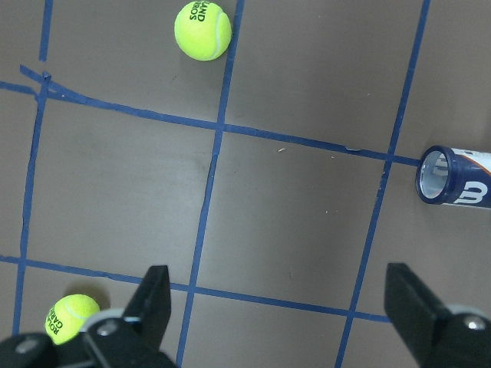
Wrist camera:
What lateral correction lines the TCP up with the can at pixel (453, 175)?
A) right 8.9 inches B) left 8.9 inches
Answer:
A
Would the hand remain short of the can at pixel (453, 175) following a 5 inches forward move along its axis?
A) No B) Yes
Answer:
B
